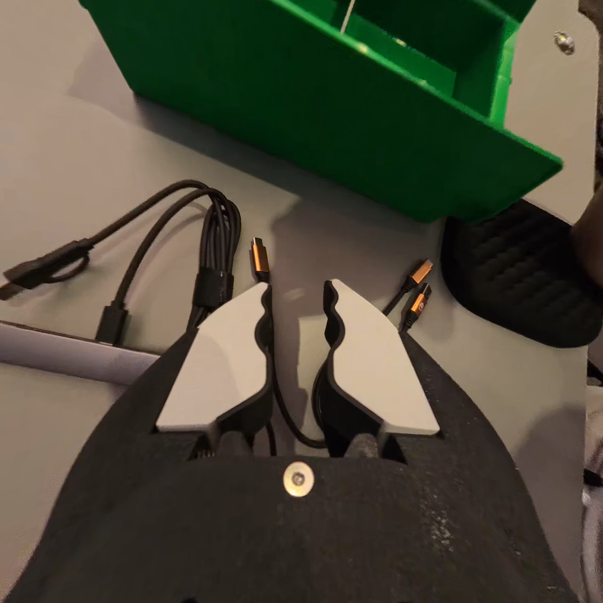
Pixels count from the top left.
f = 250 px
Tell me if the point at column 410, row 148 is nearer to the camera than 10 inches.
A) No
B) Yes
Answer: B
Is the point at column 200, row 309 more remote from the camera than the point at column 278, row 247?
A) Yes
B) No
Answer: B
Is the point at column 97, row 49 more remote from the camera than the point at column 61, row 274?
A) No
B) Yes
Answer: B
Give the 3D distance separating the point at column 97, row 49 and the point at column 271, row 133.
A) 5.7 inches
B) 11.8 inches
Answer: A
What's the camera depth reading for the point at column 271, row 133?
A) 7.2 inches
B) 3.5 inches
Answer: A
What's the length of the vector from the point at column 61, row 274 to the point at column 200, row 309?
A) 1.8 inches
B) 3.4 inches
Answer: B
